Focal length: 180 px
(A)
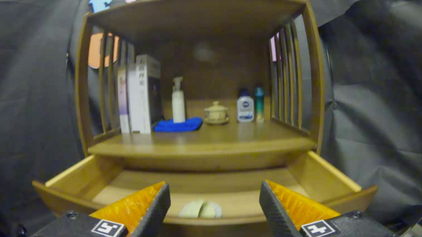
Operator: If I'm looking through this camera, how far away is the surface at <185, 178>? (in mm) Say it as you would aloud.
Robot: four hundred fifty-eight millimetres
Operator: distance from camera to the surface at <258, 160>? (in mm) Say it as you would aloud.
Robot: four hundred eighty millimetres
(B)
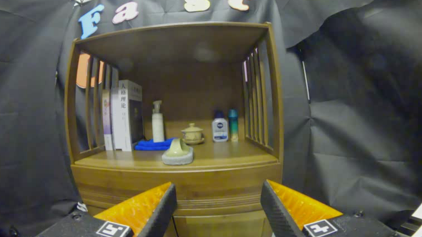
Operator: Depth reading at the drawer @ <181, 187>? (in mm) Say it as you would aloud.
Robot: three hundred eighty-four millimetres
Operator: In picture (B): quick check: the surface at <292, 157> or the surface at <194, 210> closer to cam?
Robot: the surface at <194, 210>
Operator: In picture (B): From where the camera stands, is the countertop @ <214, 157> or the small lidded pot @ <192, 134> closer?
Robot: the countertop
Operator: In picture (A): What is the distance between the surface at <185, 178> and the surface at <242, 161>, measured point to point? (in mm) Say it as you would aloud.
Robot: one hundred sixty-four millimetres
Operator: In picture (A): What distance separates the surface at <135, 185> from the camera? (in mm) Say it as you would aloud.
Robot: four hundred fourteen millimetres
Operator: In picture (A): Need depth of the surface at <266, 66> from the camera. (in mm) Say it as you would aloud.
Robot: six hundred sixty-seven millimetres
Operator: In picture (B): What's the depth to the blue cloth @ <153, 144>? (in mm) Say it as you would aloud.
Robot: six hundred millimetres
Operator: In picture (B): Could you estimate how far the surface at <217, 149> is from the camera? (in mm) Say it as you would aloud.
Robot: five hundred sixty-six millimetres
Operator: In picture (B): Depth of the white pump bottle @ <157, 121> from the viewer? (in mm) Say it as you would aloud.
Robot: six hundred eighty-seven millimetres
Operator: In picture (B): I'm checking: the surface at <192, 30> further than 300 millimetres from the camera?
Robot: yes
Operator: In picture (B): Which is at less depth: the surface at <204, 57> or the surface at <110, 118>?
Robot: the surface at <110, 118>
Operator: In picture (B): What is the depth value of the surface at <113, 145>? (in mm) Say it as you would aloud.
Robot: five hundred seventy millimetres
